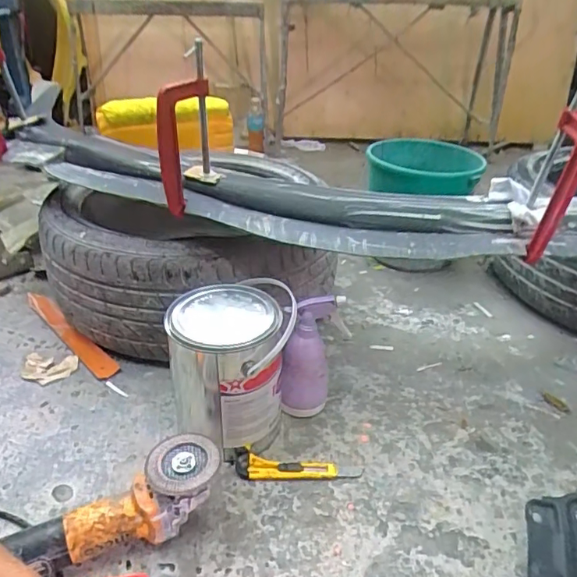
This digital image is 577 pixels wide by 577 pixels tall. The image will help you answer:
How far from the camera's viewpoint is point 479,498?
0.718m

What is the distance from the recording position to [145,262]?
2.711ft

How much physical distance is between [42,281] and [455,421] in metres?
0.914

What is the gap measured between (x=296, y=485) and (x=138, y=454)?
9.45 inches

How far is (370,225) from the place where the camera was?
0.765 m

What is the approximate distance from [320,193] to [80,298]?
0.458 meters

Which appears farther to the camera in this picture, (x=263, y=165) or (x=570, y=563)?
(x=263, y=165)

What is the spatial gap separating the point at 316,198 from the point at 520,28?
1.858m

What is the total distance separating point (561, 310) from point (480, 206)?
43.6 cm

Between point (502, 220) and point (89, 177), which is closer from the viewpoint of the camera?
point (502, 220)

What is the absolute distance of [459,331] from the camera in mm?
1070

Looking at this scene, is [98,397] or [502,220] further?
[98,397]

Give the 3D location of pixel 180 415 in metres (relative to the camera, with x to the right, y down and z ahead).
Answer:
(-0.173, 0.203, 0.823)

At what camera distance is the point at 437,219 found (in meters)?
0.762

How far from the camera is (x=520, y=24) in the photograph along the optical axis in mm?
2059

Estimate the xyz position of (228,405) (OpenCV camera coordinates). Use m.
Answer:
(-0.082, 0.159, 0.700)

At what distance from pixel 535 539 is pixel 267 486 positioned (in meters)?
0.346

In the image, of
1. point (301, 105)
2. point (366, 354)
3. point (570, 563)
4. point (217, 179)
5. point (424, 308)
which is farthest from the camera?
point (301, 105)

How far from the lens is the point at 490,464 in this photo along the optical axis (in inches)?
30.53

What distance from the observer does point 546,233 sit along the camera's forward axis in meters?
0.716

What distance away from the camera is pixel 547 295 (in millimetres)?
1075

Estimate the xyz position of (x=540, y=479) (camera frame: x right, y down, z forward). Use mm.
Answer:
(370, 280, 756)

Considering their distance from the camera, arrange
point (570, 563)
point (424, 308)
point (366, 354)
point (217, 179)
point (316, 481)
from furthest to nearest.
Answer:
point (424, 308)
point (366, 354)
point (217, 179)
point (316, 481)
point (570, 563)
